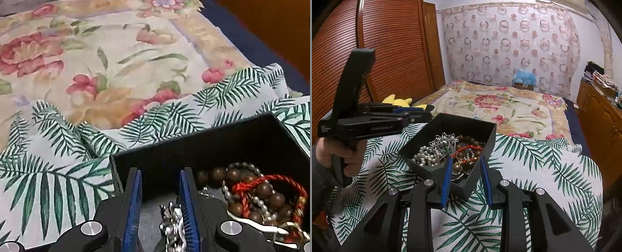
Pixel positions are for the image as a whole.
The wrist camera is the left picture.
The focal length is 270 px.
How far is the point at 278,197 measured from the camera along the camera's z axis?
0.616 ft

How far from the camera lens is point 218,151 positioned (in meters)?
0.200

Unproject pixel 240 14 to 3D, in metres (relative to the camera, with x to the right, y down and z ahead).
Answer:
(0.586, -0.755, 1.675)

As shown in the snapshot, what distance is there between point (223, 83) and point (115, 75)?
30.9 centimetres

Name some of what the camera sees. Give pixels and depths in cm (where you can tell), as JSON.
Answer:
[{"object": "black box", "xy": [303, 160], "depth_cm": 17.3}, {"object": "silver chain", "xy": [172, 227]}]

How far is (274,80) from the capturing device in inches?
27.58

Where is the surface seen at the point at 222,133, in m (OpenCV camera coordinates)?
(0.048, 0.006, 0.189)

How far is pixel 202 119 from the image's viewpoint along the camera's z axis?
0.614 m

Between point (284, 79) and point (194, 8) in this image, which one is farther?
point (194, 8)

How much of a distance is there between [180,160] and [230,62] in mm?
731

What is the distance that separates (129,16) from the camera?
41.12 inches

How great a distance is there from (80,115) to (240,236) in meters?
0.602

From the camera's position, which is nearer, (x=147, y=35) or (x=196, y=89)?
(x=196, y=89)

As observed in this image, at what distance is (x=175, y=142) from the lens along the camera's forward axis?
17.6 centimetres

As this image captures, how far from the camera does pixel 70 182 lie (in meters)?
0.213

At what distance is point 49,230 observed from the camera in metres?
0.184

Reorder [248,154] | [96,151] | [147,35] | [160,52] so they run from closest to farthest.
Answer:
1. [248,154]
2. [96,151]
3. [160,52]
4. [147,35]

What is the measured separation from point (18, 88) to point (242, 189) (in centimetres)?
71.2
